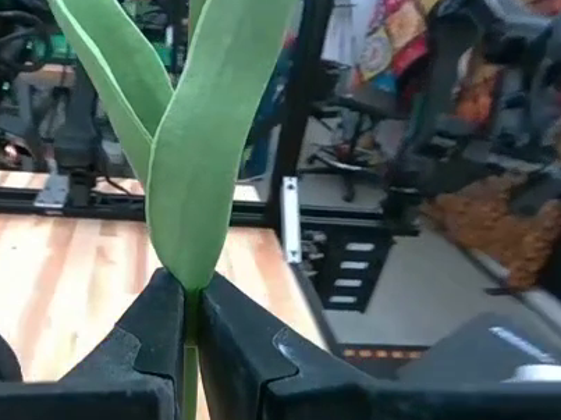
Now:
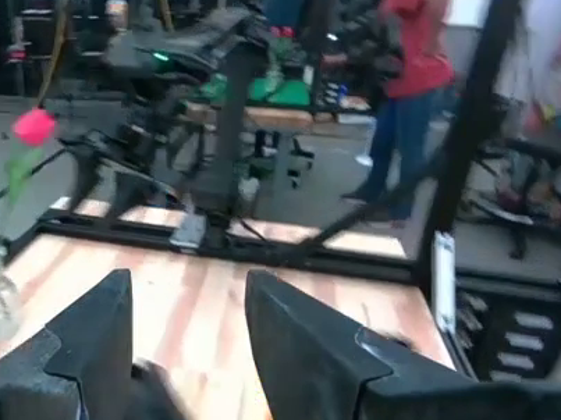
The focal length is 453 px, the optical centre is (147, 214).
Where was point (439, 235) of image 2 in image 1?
[286, 180]
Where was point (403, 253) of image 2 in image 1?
[256, 198]
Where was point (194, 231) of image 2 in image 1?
[58, 191]
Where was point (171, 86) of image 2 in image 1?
[15, 31]
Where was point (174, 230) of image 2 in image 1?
[38, 192]
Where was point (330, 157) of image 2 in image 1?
hidden
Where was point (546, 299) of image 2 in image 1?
[368, 225]
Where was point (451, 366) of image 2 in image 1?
[299, 292]
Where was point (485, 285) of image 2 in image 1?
[323, 218]
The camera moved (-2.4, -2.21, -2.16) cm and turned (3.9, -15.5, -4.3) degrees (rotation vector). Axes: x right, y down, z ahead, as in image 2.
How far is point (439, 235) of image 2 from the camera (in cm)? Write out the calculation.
In image 1: (286, 180)
Lens distortion: small
With the camera's turn undone = (286, 180) rotated by (-3.9, 15.5, 4.3) degrees = (437, 226)
Shift in y = 226 − 235 = -9 px, too small to triangulate
Estimated depth ≈ 72.4 cm
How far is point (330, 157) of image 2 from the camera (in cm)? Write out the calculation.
In image 1: hidden, so can't triangulate
Estimated depth ≈ 402.3 cm
